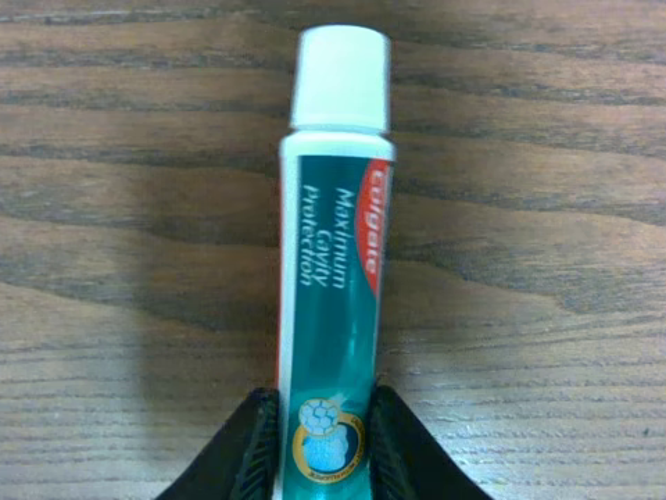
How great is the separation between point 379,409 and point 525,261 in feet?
0.168

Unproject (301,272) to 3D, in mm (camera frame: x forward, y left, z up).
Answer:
(81, 6, -4)

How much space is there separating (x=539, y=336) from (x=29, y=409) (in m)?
0.122

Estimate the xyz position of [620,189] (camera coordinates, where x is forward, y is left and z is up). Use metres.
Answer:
(0.107, -0.066, 0.014)

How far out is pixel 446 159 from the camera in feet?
0.340

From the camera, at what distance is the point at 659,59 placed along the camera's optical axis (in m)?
0.104

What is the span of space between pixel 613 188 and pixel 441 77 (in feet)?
0.156

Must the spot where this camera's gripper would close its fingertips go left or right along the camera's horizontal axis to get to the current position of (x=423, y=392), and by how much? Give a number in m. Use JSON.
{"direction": "right", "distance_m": 0.027}

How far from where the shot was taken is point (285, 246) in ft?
0.271

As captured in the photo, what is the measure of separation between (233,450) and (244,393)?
39 millimetres

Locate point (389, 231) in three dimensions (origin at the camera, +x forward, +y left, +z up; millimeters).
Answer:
(104, -13, 4)

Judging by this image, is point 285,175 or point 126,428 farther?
point 126,428

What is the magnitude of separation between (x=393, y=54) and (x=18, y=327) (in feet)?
0.349

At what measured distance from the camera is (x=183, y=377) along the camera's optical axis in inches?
4.11

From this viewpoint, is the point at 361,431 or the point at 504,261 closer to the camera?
the point at 361,431

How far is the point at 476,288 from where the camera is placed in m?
0.107

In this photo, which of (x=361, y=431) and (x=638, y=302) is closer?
(x=361, y=431)

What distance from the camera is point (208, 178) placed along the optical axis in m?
0.101

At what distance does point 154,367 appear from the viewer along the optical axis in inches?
4.08

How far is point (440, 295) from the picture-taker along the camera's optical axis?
10.6cm

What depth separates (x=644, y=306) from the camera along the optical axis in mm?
109

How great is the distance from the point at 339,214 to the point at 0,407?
0.094 meters

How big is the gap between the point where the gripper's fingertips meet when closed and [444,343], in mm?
36

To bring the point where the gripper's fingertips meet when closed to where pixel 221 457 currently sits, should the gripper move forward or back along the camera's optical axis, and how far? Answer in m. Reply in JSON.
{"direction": "back", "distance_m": 0.030}

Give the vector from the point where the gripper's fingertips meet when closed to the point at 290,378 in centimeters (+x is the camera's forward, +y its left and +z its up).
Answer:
(-1.3, 0.2, 1.1)
